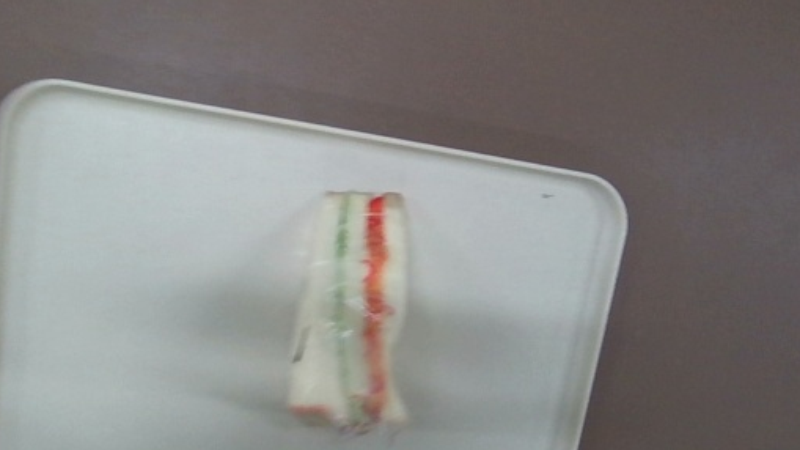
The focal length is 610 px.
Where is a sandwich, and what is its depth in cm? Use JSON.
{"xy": [351, 310], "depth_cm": 35.6}
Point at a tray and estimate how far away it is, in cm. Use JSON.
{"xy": [129, 293], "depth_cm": 36.4}
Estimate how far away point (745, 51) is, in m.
0.39
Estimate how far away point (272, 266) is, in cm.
37.3
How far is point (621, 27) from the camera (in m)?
0.38
